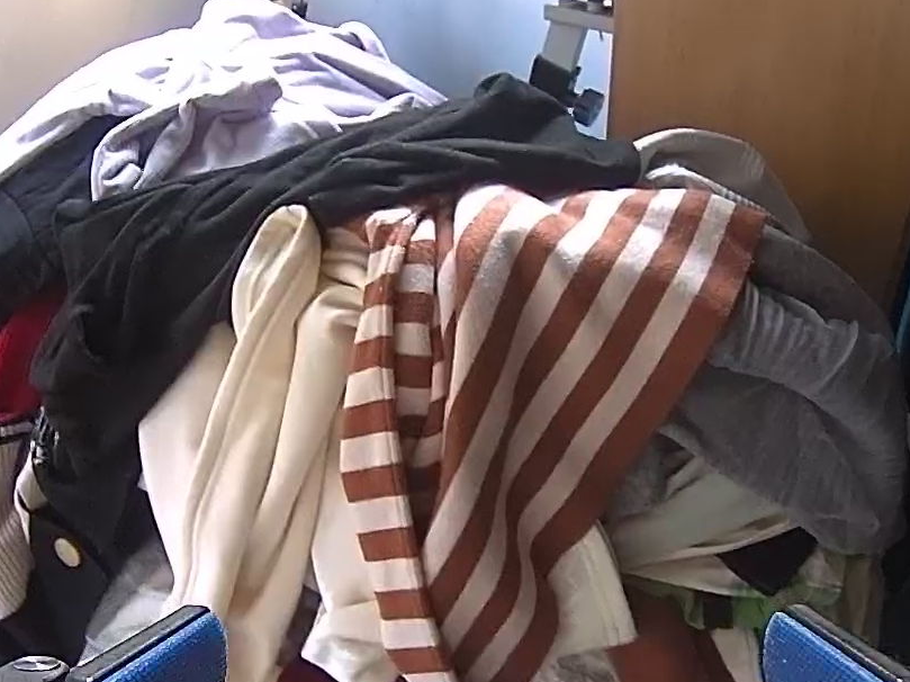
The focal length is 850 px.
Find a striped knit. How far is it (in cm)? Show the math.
Pixel: (525, 341)
Edge pixels: (355, 337), (621, 478)
Apparent span = √((621 - 355)² + (478 - 337)²) = 301 px
Physical span ≈ 15.9 cm
Distance = focal length · physical span / apparent span = 850 · 15.9 / 301 = 44.9 cm
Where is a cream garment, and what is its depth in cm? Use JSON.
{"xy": [239, 437], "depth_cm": 48.5}
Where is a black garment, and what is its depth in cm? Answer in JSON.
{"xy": [1, 254], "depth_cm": 60.4}
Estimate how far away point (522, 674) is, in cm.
45.3
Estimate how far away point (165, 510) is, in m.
0.529
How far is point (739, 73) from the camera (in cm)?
67.8
